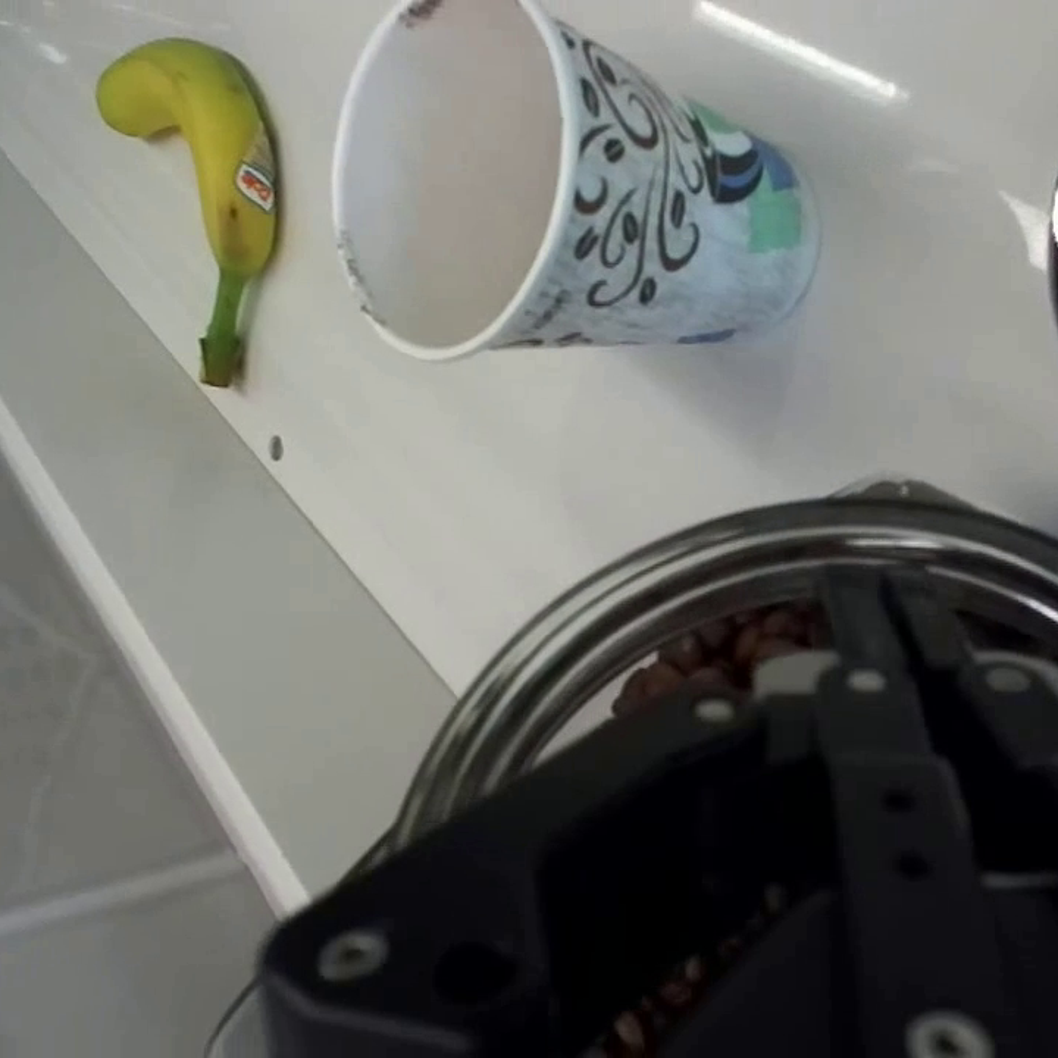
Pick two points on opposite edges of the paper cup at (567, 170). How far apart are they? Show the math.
Actual size ~ 12.3 cm
Opposite edges: (334, 186), (784, 156)
Size in pixels = sqrt((784 - 334)**2 + (186 - 156)**2) = 451 px
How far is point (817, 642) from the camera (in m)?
0.18
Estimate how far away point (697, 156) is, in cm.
26.5
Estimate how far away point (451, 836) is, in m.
0.10
